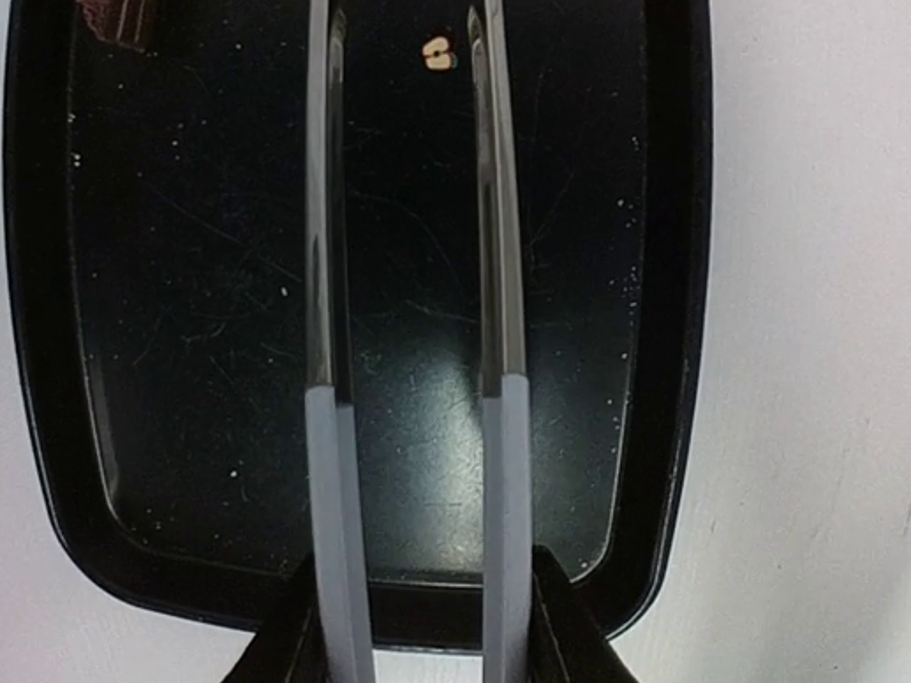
whats the distance to the black tray at (157, 162) from the gripper fingers
(Unit: inches) Use a full sentence.
=> The distance from the fingertips to the black tray at (157, 162) is 7 inches.
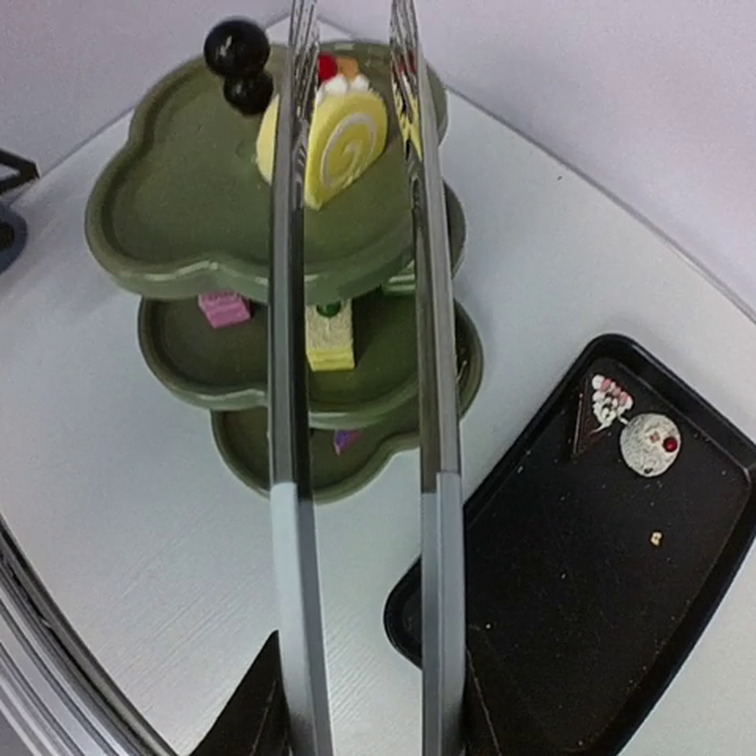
whats the distance to the black tray at (589, 613) from the gripper fingers
(Unit: inches) Use a full sentence.
=> The distance from the fingertips to the black tray at (589, 613) is 15 inches.
